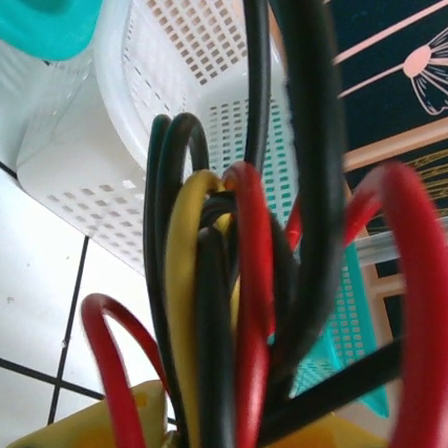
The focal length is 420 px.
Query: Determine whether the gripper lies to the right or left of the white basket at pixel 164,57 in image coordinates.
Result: Right
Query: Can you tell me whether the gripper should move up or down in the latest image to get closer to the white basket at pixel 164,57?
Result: Up
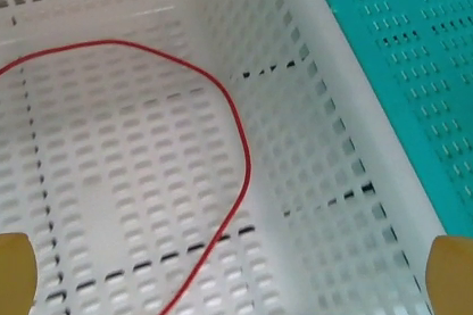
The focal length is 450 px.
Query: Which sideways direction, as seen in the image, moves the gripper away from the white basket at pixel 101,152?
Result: Right
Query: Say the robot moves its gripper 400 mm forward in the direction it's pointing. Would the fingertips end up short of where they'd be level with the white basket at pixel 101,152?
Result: No
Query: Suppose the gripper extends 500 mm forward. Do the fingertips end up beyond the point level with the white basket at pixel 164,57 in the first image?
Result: Yes
